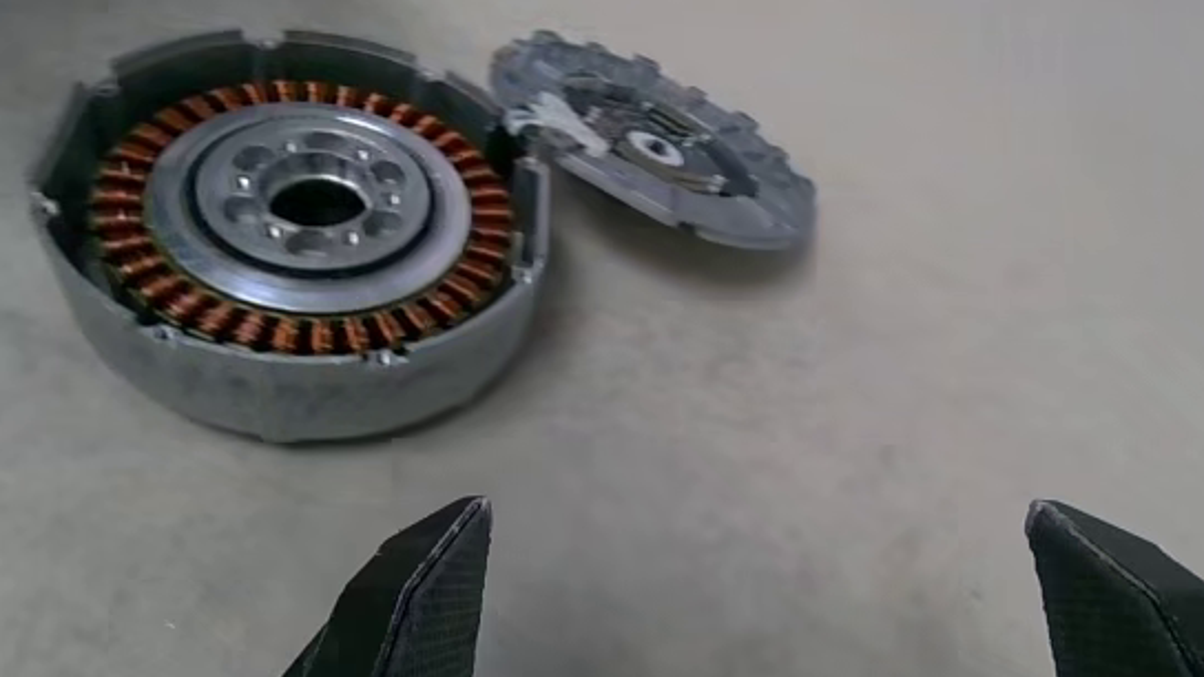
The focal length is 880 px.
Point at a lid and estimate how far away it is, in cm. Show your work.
Location: (682, 158)
Endpoints: (498, 53), (811, 228)
Size in pixels = sqrt((811 - 498)^2 + (228 - 53)^2) = 359 px
True size ≈ 8.6 cm
Depth = focal length * true size / size in pixels = 880 * 8.6 / 359 = 21.1 cm
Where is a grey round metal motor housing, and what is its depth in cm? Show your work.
Location: (264, 304)
Endpoints: (43, 236), (547, 236)
Size in pixels = 547 - 43 = 504 px
True size ≈ 8.3 cm
Depth = focal length * true size / size in pixels = 880 * 8.3 / 504 = 14.5 cm
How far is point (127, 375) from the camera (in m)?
0.144
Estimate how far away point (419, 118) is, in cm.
18.1
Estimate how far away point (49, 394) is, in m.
0.142
